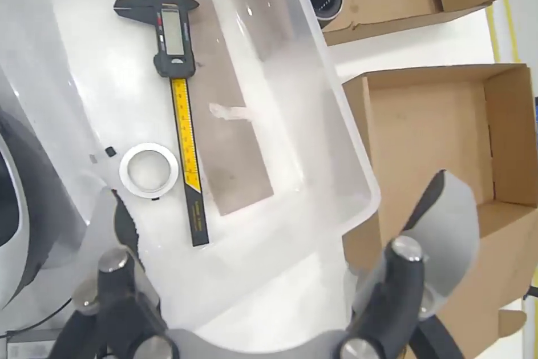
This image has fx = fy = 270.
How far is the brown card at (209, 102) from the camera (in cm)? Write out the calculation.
Physical size ~ 5.4 cm
Opposite edges: (191, 109), (241, 93)
Apparent size = sqrt((241 - 191)**2 + (109 - 93)**2) = 52 px
Distance = focal length * physical size / apparent size = 270 * 5.4 / 52 = 28.0 cm
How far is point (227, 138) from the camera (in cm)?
27.6
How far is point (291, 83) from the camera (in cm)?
26.0
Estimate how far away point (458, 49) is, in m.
0.401
